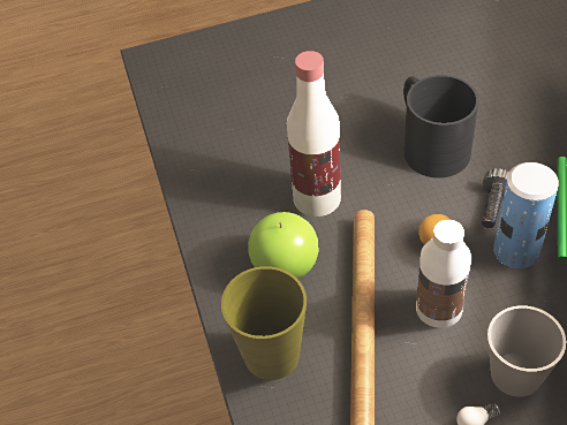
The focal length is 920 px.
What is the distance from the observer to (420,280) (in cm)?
99.5

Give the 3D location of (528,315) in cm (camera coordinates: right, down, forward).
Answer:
(25.4, 10.6, 96.0)

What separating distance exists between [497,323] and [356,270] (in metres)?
0.180

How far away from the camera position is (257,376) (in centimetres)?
100.5

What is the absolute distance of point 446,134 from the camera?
110.6cm

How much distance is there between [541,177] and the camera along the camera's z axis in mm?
986

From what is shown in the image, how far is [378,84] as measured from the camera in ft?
4.201

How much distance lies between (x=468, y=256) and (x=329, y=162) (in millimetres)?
206

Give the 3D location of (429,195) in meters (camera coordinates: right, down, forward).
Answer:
(0.182, -0.021, 1.153)

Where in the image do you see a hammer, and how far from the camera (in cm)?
[362, 379], 97.1 cm

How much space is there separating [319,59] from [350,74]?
0.322 m

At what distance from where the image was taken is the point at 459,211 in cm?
113.4

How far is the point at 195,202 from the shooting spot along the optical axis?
117.0 cm

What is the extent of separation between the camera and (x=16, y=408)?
6.174 feet

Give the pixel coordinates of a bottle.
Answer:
[443, 275]

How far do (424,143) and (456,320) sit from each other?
227 mm

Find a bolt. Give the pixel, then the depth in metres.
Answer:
[494, 190], 1.116 metres

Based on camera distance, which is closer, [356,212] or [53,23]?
[356,212]
